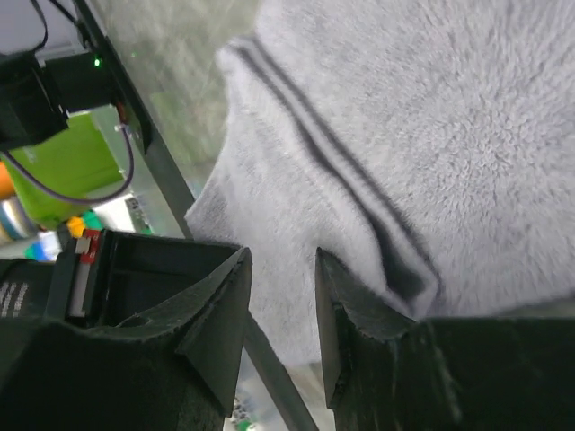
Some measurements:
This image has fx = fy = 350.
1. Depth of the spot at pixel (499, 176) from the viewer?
3.2 in
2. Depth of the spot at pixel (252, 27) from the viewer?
5.8 in
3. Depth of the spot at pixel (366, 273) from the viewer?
5.4 in
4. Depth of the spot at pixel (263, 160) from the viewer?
6.9 in
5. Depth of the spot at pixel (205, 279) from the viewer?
4.3 in
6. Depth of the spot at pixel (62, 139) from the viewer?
41.1 in
